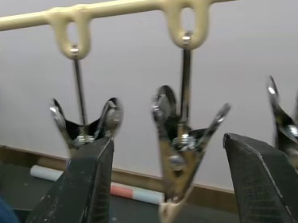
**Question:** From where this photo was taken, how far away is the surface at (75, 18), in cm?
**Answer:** 15.8 cm.

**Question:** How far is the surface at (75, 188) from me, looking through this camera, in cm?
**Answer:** 7.0 cm.

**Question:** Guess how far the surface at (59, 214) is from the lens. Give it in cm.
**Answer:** 6.4 cm.

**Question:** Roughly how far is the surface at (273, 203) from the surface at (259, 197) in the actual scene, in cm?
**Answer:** 0.8 cm.

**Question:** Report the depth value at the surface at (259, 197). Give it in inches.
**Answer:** 3.1 in.

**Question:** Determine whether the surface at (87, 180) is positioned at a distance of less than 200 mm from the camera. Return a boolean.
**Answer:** True

